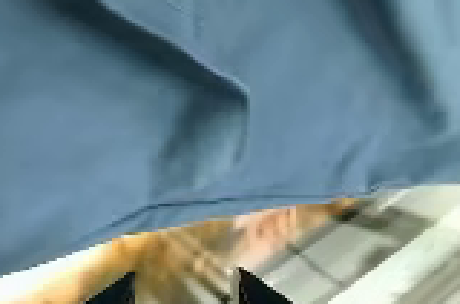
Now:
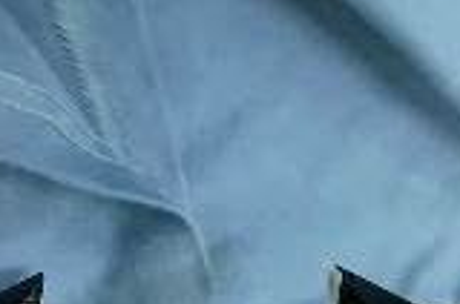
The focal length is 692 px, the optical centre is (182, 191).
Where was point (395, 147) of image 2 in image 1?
[354, 59]
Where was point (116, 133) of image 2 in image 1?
[194, 26]
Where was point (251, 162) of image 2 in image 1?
[270, 61]
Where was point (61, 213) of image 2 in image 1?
[146, 91]
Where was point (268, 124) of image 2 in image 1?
[285, 31]
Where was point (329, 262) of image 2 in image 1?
[301, 148]
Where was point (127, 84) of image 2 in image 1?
out of view
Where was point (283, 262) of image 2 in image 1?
[274, 146]
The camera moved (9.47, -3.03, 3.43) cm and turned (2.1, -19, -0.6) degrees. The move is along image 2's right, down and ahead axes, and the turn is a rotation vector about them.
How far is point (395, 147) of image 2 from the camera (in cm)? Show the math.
Match in image 1: (354, 59)
Lens distortion: small
Without the rotation = (354, 59) rotated by (-2.1, 19, 0.6) degrees = (630, 70)
Disparity in x = 630 - 395 = 235 px
Pixels from centre = 630 - 182 = 448 px
Depth = (focal length * move right - pixels from centre * move ahead) / disparity = (692 * 9.47 - 448 * 3.43) / 235 = (6553.24 - 1536.64) / 235 = 5016.6 / 235 = 21.3 cm
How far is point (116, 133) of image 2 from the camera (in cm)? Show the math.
Match in image 1: (194, 26)
Lens distortion: small
Without the rotation = (194, 26) rotated by (-2.1, 19, 0.6) degrees = (434, 45)
Disparity in x = 434 - 116 = 318 px
Pixels from centre = 434 - 182 = 252 px
Depth = (focal length * move right - pixels from centre * move ahead) / disparity = (692 * 9.47 - 252 * 3.43) / 318 = (6553.24 - 864.36) / 318 = 5688.88 / 318 = 17.9 cm
